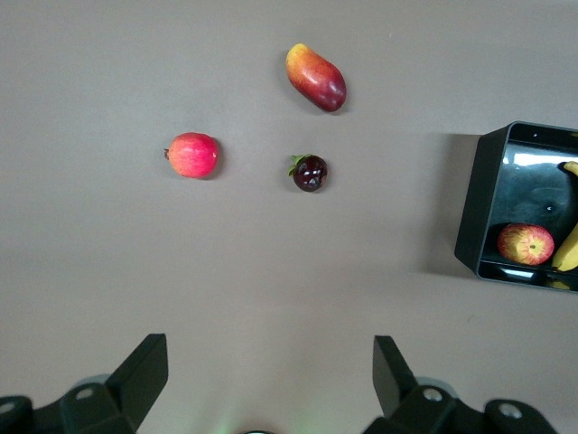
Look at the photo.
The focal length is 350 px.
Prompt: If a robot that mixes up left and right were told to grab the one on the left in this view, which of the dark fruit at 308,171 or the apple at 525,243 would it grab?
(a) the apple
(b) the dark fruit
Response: a

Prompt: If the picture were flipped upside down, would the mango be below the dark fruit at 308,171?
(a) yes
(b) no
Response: a

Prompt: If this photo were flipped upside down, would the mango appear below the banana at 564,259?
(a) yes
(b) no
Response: a

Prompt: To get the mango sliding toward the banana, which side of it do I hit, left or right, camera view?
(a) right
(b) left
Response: b

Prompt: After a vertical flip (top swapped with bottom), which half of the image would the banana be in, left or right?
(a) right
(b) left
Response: a

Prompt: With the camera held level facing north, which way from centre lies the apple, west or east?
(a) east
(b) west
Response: a

